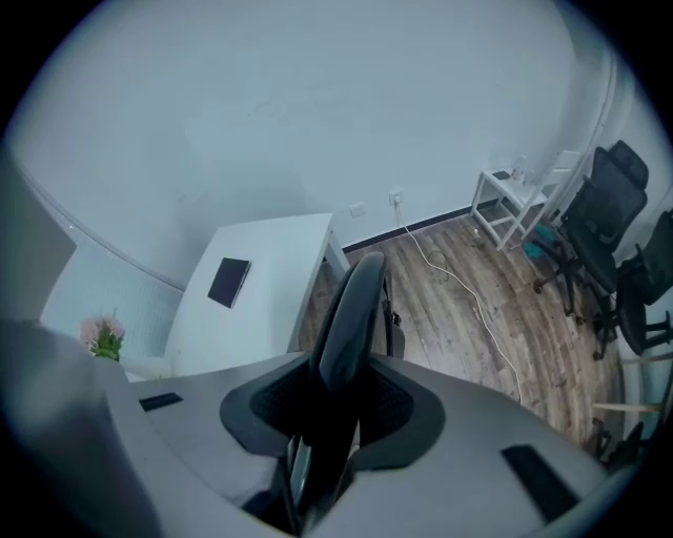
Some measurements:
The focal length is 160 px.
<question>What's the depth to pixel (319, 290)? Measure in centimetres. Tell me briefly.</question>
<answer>Measured from the camera, pixel (319, 290) is 119.5 cm away.</answer>
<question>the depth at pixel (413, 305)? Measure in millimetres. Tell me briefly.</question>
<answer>In this image, the depth of pixel (413, 305) is roughly 950 mm.</answer>
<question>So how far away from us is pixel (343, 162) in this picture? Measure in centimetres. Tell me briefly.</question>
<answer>The z-distance from the camera to pixel (343, 162) is 67.3 cm.</answer>
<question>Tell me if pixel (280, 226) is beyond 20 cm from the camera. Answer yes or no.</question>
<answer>yes</answer>
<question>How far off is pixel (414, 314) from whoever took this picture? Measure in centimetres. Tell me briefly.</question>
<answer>From the viewpoint of this photo, pixel (414, 314) is 92.3 cm away.</answer>
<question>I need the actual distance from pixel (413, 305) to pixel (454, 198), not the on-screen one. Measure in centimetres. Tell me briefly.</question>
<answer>A straight line from pixel (413, 305) to pixel (454, 198) would be 84.9 cm long.</answer>
